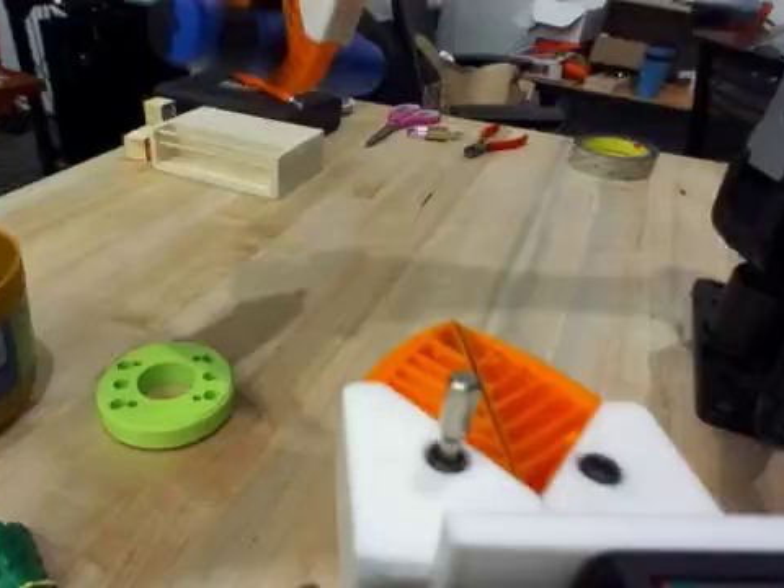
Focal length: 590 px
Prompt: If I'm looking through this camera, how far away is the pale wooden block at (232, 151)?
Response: 69.0 centimetres

